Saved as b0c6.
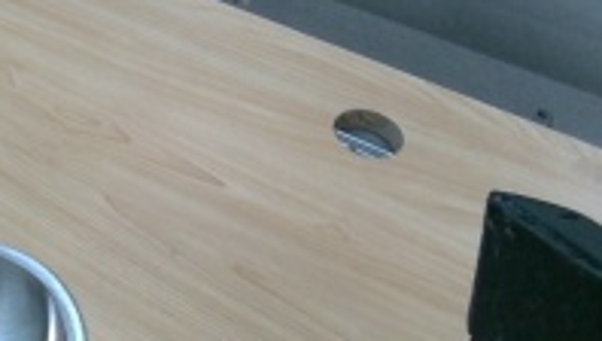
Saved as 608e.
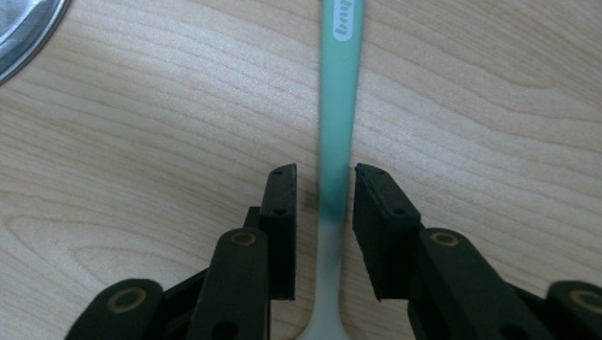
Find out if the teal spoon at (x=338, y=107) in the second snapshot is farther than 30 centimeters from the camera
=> no
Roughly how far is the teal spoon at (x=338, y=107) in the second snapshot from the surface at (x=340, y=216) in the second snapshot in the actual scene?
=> 3.9 centimeters
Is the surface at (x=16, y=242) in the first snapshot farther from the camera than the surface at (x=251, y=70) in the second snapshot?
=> yes
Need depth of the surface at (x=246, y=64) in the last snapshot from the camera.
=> 11.5 centimeters
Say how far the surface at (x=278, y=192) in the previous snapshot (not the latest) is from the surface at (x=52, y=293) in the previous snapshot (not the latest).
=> 15.6 centimeters
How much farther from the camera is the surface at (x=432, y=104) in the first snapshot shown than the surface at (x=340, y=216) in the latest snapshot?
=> 42.2 centimeters
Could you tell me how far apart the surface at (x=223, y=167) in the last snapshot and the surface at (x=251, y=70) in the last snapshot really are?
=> 3.8 centimeters
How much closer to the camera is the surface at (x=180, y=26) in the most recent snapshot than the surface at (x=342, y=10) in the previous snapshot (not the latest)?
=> 160.8 centimeters
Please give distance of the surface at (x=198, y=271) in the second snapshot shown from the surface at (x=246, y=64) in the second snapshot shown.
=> 8.1 centimeters
